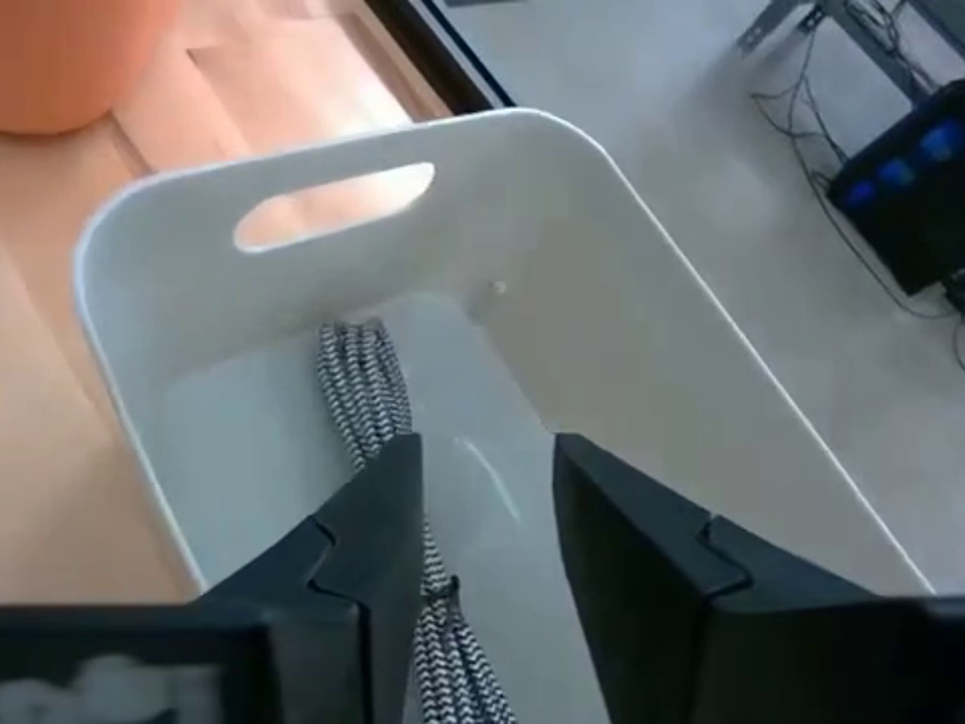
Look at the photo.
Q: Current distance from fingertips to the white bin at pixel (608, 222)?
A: 4.0 in
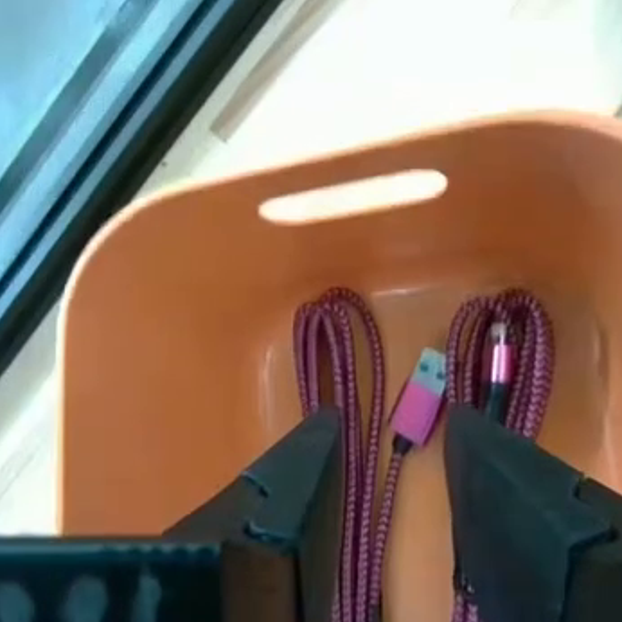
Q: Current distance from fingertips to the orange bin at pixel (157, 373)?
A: 3.6 in
